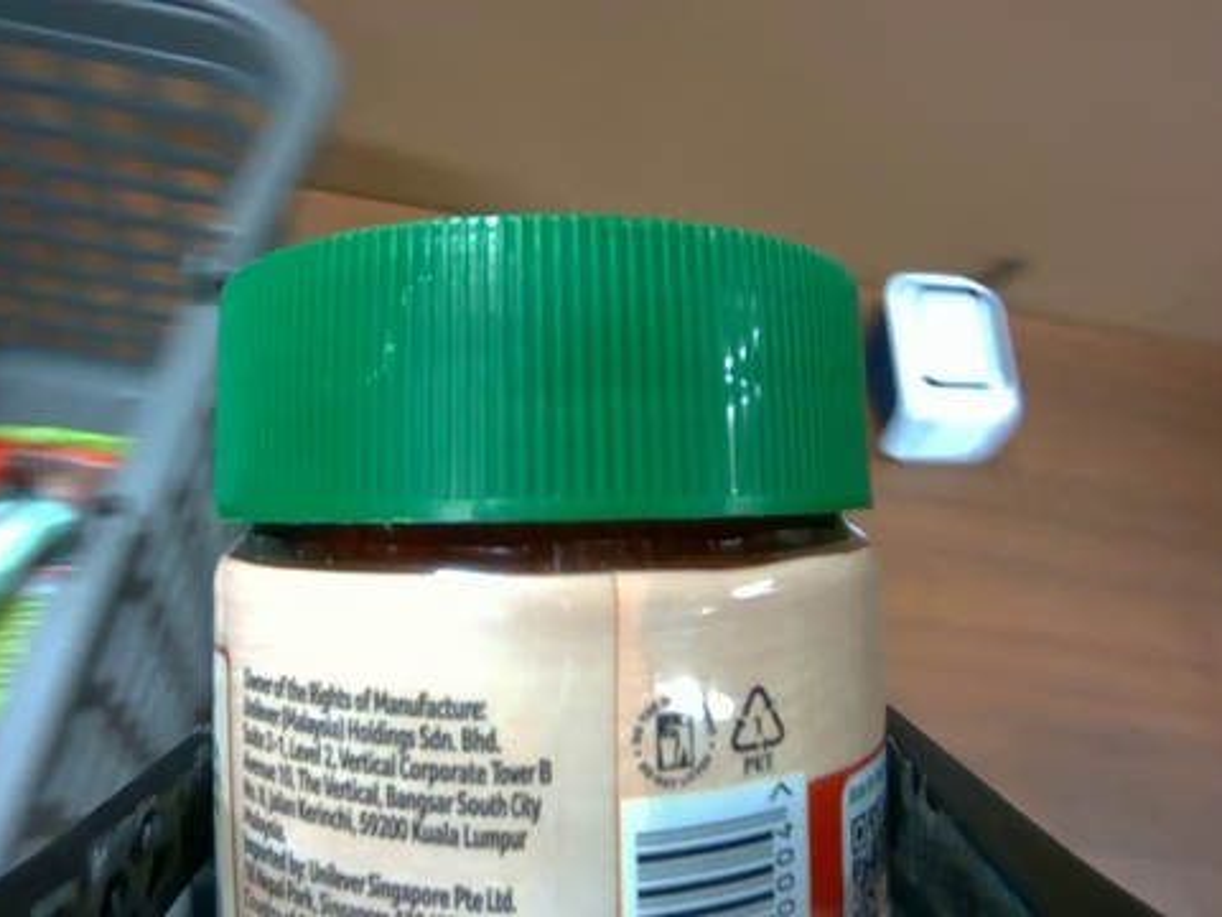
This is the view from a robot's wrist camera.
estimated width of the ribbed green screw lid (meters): 0.023
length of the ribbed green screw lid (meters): 0.060
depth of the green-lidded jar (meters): 0.061
